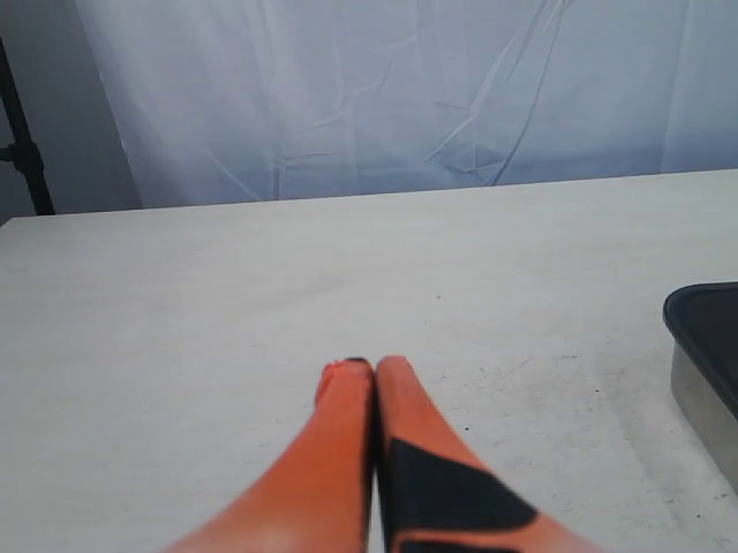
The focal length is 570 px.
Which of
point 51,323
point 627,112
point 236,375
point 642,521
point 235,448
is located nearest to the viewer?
point 642,521

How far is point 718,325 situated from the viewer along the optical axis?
13.27 inches

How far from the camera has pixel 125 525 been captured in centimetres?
31.9

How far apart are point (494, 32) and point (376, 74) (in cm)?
14.2

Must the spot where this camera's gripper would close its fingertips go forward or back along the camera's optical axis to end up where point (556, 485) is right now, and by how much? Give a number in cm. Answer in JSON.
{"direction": "forward", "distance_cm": 20.3}

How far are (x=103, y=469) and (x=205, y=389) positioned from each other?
81 mm

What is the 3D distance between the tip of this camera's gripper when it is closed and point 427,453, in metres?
0.040

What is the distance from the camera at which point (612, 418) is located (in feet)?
1.187

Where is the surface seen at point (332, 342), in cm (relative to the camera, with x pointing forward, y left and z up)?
(44.7, 2.7, -7.3)

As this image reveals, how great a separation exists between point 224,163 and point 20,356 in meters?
0.349

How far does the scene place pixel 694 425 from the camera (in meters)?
0.349

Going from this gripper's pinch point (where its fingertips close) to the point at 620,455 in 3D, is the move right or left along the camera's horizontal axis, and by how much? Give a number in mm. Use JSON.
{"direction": "right", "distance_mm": 148}

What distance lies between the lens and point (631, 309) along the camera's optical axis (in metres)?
0.460

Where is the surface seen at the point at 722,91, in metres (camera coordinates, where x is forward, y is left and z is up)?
(0.696, -0.432, 0.194)

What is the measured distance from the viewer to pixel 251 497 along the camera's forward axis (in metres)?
0.070

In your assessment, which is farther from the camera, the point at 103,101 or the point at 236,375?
the point at 103,101

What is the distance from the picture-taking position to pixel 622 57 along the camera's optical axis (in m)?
0.674

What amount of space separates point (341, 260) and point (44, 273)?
0.300 m

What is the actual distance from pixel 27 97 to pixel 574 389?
2.244 ft

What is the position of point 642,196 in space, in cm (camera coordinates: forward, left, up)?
(64.3, -31.0, 6.1)

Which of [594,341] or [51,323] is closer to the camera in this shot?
[594,341]

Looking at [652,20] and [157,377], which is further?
[652,20]

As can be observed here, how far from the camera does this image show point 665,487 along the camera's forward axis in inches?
12.47

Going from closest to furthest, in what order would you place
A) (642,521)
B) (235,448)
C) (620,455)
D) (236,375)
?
(642,521)
(620,455)
(235,448)
(236,375)

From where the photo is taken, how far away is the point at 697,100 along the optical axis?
702 millimetres

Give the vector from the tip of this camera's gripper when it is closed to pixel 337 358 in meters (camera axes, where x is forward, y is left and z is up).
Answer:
(0.311, 0.024, -0.050)

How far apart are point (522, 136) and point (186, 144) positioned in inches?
16.73
